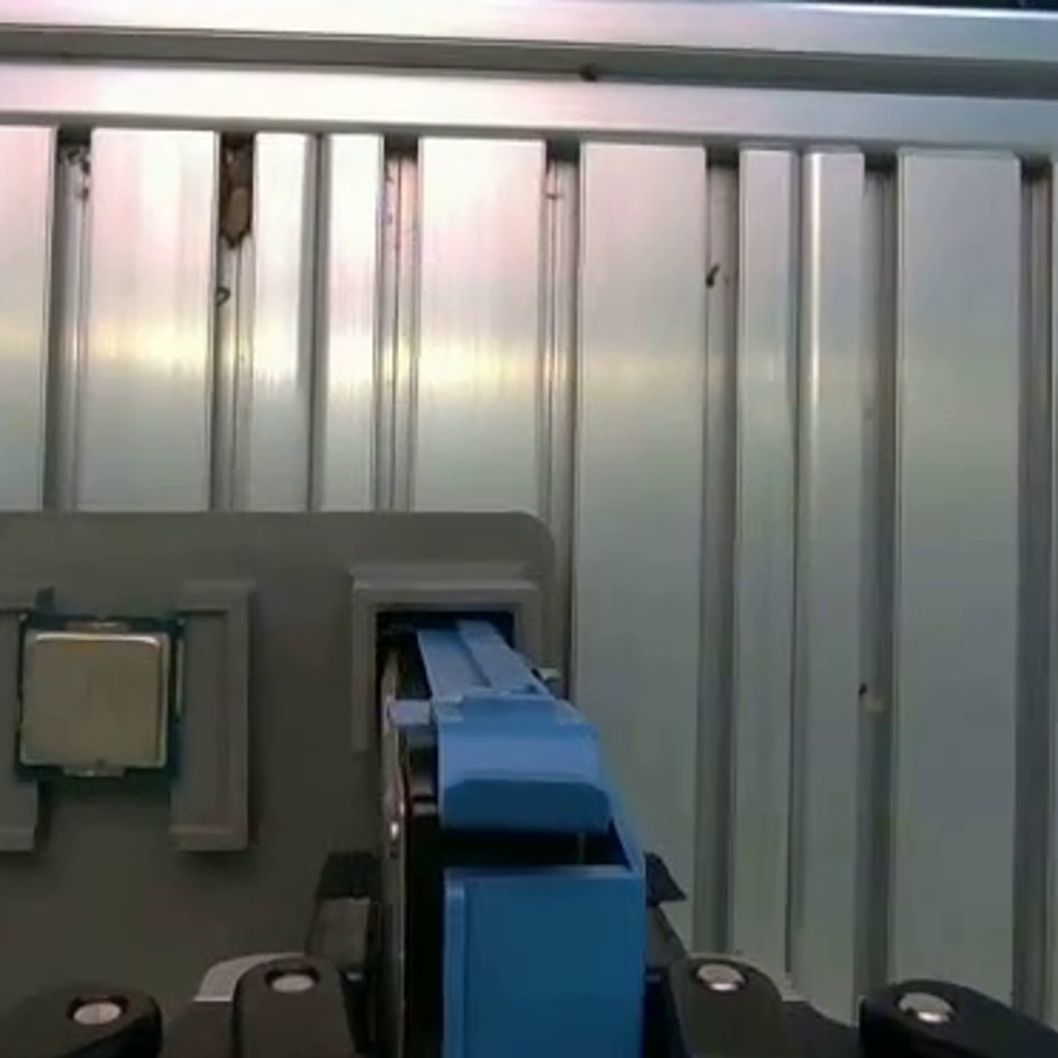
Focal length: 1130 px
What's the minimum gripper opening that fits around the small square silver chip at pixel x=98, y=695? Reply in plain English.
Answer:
Something like 1.3 inches.
